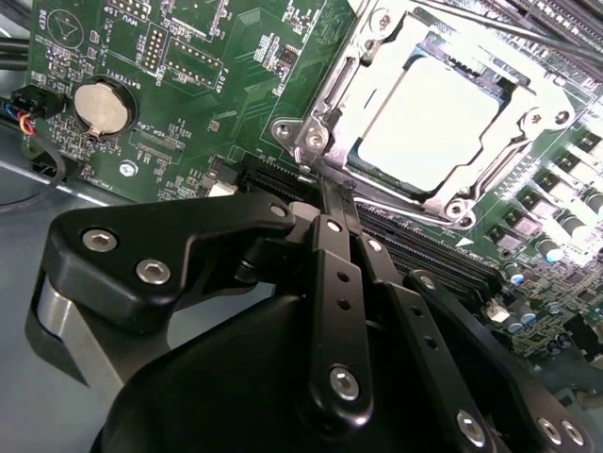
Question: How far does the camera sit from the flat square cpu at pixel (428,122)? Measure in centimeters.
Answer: 13.9 centimeters

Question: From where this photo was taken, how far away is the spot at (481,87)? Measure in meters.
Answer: 0.134 meters

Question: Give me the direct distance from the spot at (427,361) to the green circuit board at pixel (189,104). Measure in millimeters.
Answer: 123 millimeters

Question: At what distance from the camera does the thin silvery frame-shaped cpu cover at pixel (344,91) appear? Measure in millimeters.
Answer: 135 millimeters

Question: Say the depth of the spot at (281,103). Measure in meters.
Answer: 0.144 meters

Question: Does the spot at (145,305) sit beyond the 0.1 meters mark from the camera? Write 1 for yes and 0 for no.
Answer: 0

